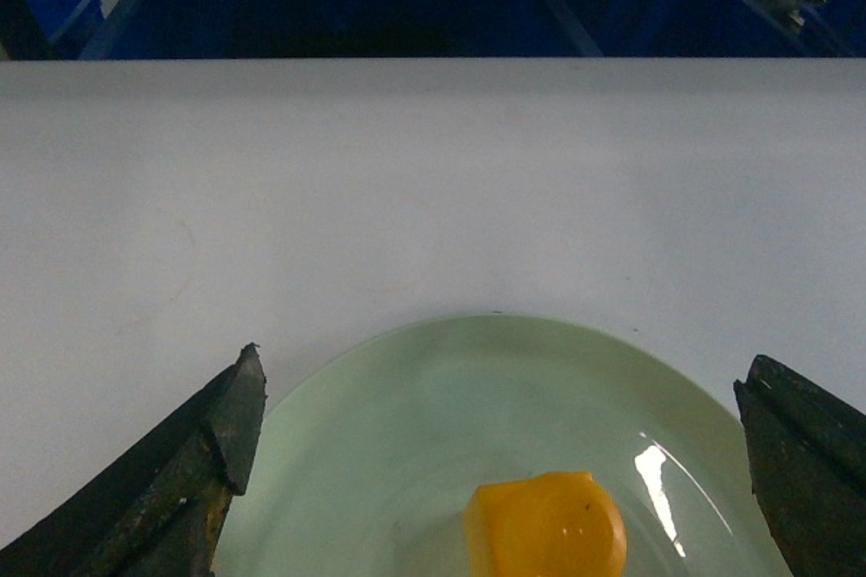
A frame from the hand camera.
<question>left/right + up/down from the gripper's centerline to the orange-yellow block at x=544, y=531</question>
<answer>right by 1.3 centimetres and down by 4.4 centimetres</answer>
<question>left/right + up/down from the gripper's centerline to the pale green plate at x=374, y=455</question>
<answer>left by 3.0 centimetres and down by 7.4 centimetres</answer>
<question>How far must I push the gripper forward so the fingertips line up with the pale green plate at x=374, y=455?</question>
<answer>4.9 centimetres</answer>
<question>How far from the camera would you say the orange-yellow block at x=544, y=531 is?</question>
<answer>12.5 centimetres</answer>
